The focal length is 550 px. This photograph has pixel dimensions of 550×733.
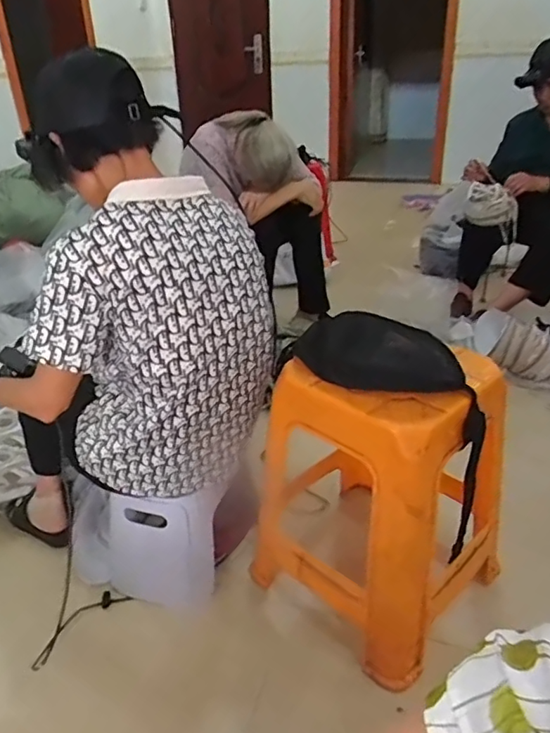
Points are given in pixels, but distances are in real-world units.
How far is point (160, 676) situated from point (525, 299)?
1644 millimetres

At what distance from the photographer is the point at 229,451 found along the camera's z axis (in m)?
1.002

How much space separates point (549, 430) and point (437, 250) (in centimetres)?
129.3

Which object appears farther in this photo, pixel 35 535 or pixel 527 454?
pixel 527 454

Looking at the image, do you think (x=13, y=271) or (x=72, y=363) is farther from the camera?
(x=13, y=271)

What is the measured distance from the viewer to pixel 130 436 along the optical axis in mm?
862

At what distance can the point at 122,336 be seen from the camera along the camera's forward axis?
2.620 feet

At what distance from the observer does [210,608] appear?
104.4 cm

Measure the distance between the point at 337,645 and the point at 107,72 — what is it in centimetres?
99.5

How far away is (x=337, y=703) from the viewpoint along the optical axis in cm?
88.5

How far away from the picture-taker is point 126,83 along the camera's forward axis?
30.77 inches

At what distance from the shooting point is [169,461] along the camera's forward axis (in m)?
0.920

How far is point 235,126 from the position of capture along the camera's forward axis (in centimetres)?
177.5

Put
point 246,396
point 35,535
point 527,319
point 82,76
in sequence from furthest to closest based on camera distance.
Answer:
point 527,319 → point 35,535 → point 246,396 → point 82,76

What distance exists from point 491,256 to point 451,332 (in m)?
0.551

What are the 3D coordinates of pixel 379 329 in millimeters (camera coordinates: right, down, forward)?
(161, -57, 843)

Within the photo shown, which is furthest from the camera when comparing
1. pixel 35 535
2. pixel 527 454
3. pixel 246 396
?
pixel 527 454

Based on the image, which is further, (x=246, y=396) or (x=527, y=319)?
(x=527, y=319)

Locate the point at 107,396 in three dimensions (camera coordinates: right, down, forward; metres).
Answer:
(-0.280, 0.050, 0.917)

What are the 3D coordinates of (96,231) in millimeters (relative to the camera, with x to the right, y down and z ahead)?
(-246, -186, 751)

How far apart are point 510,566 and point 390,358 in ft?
1.651

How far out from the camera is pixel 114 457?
895 millimetres

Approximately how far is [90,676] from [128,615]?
115mm
